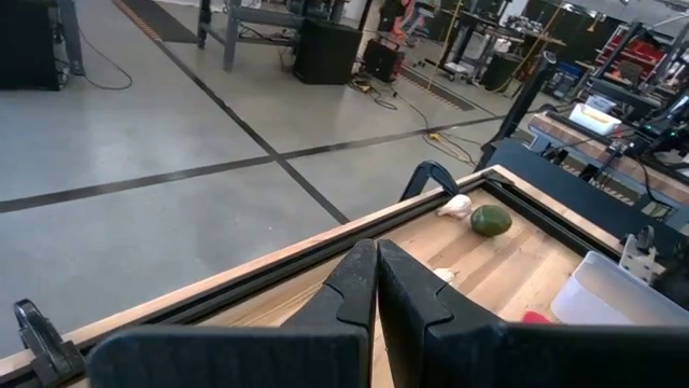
Compute the depth of the point at 343,227 in camera coordinates. [meters] Round it.
roughly 0.5 m
Let me check the distance from the point at 497,108 to the point at 173,22. [meters] Round it.
roughly 4.4 m
Is the point at 641,248 at a shallower depth than the point at 497,108? Yes or no?
yes
what is distance of the point at 140,154 to the camera
[meters] Round it.
roughly 1.9 m
